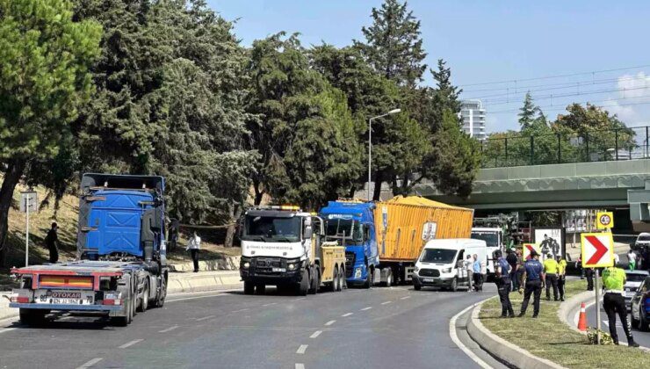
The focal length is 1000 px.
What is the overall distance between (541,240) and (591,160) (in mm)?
20711

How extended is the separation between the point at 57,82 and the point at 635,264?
3626cm

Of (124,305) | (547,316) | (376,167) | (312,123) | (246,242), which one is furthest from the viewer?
(376,167)

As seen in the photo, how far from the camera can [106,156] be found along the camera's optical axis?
40.6 metres

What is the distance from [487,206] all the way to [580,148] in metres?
9.20

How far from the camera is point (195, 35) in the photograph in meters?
51.1

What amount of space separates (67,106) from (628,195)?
39104 mm

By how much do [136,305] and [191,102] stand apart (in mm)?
23832

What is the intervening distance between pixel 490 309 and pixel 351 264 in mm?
15869

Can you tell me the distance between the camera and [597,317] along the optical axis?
18.3m

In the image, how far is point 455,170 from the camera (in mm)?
75000

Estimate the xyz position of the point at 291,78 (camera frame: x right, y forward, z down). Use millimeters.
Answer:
(-2003, 59156, -6268)

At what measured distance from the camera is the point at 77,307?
69.0 feet

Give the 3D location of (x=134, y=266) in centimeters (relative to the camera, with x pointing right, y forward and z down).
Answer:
(-454, 2384, 196)

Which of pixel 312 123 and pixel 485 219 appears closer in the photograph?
pixel 312 123

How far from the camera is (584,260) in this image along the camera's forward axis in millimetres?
18766

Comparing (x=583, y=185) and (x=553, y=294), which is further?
(x=583, y=185)

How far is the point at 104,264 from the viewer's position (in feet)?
76.0

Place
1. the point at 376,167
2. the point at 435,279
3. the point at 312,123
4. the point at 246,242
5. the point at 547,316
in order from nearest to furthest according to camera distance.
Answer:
the point at 547,316 → the point at 246,242 → the point at 435,279 → the point at 312,123 → the point at 376,167

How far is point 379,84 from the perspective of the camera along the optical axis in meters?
72.4

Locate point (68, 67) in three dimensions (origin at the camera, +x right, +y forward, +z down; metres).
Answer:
(-7.90, 30.70, -3.60)

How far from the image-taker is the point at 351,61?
7181cm

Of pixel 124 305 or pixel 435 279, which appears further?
pixel 435 279
